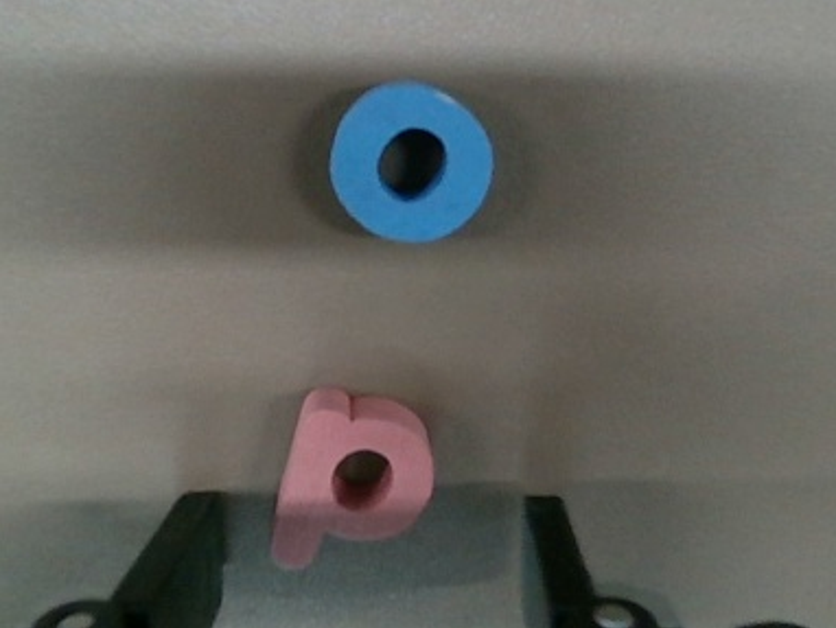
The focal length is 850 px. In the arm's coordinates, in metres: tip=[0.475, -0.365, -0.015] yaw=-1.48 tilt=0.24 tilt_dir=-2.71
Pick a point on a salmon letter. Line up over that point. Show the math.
Salmon letter: pixel (353, 473)
Spot straight below the gripper: (369, 538)
Offset right in the image ≈ -0.002 m
Offset up in the image ≈ 0.018 m
Image right, in the arm's axes = (cos(yaw), sin(yaw)) = (cos(-1.48), sin(-1.48)) = (0.091, -0.996)
Image up, in the arm's axes = (-sin(yaw), cos(yaw)) = (0.996, 0.091)
Move = offset right × image right + offset up × image up = -0.002 × (0.091, -0.996) + 0.018 × (0.996, 0.091) = (0.018, 0.004) m
Target = tip + move = (0.475, -0.365) + (0.018, 0.004) = (0.493, -0.361) m
Distance to move = √(0.018² + 0.004²) = 0.018 m
Lined up to begin with (within 0.02 m)? 0.018 < 0.02, so yes
